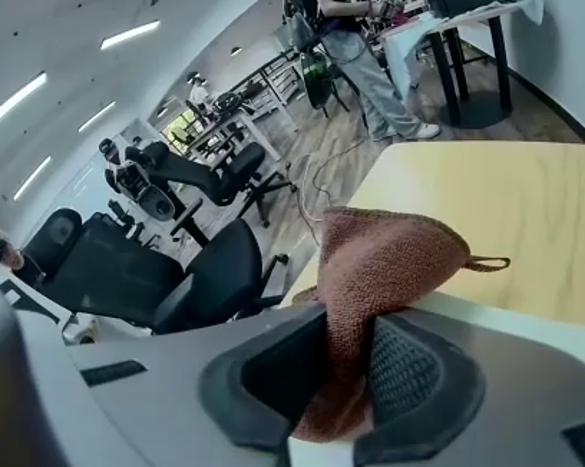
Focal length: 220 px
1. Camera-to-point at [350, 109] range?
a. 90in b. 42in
a
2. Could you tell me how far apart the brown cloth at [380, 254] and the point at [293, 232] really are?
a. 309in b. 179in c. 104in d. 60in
d
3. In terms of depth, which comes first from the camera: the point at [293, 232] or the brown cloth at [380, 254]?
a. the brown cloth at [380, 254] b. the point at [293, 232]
a
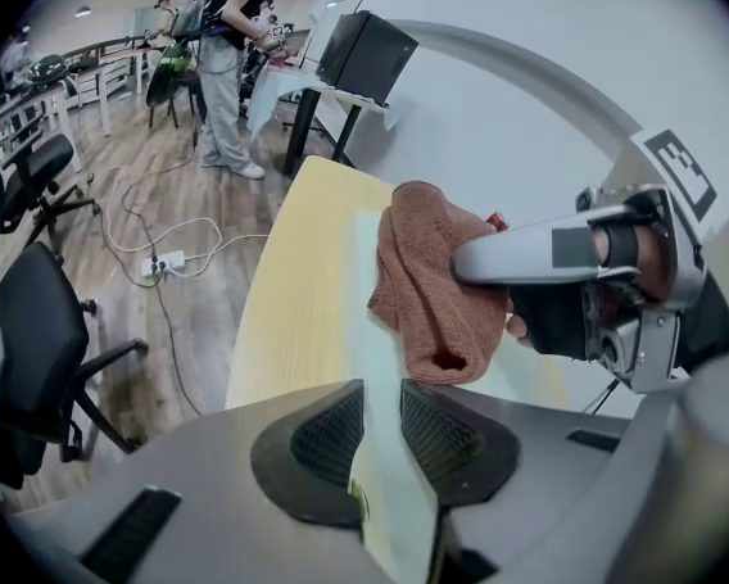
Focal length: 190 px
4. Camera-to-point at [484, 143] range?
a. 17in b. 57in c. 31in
c
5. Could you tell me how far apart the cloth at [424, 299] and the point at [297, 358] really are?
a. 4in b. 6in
a
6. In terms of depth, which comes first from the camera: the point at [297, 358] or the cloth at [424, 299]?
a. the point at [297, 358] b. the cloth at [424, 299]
b
